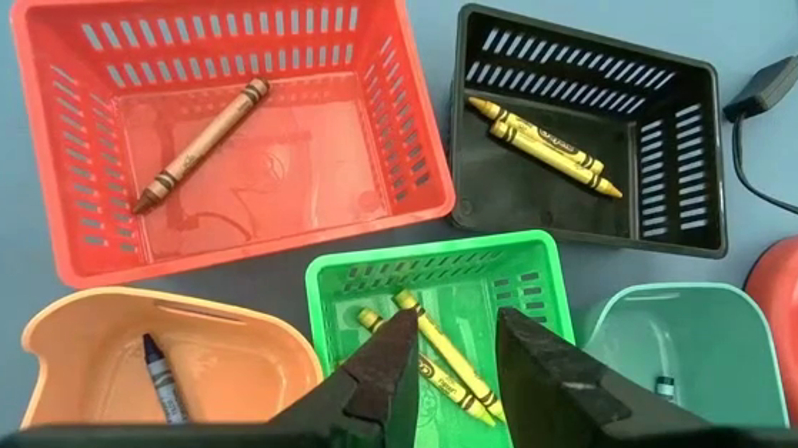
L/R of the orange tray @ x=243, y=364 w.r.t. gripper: Left
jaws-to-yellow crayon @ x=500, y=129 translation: Right: 39 millimeters, up: 29 millimeters, forward: 180 millimeters
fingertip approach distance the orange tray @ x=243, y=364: 91 millimeters
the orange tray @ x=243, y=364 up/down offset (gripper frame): Down: 71 millimeters
